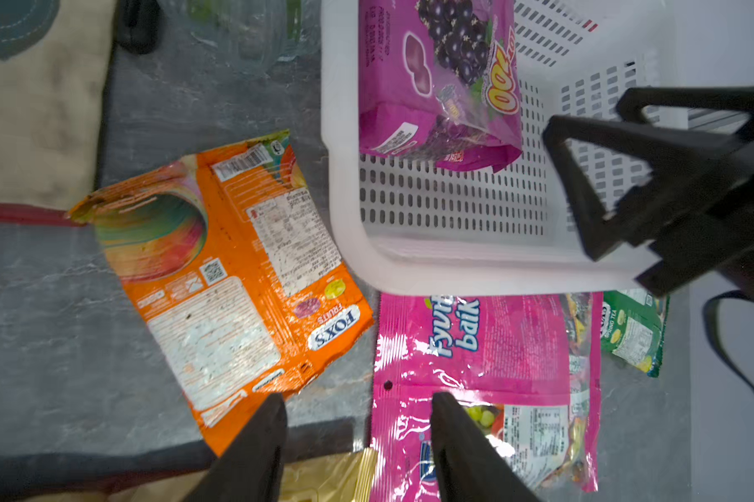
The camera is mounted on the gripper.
Sliding the orange bag seen at 229,283 over to the large magenta bag seen at 485,368 would move it in the image in this vertical direction: down.
Relative to the large magenta bag seen at 485,368, the green bag seen at 633,334 is on the right in the image.
Pushing the large magenta bag seen at 485,368 to the green bag seen at 633,334 moves it, in depth from the camera, farther
